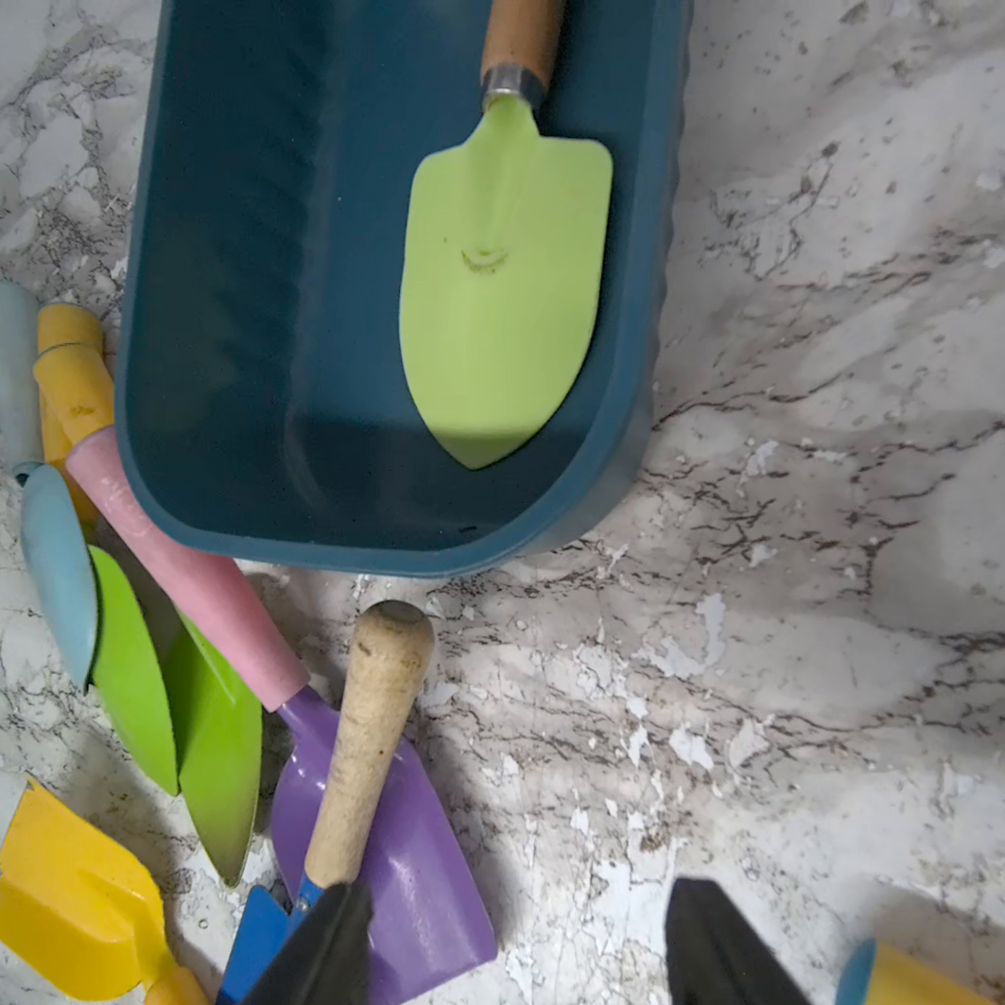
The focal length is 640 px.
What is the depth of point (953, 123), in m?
0.165
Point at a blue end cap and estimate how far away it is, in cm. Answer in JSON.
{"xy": [853, 986], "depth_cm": 14.4}
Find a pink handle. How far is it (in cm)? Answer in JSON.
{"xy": [204, 584], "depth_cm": 19.9}
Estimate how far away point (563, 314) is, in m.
0.192
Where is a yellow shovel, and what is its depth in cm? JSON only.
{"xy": [72, 904], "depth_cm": 27.2}
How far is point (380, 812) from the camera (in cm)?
20.6
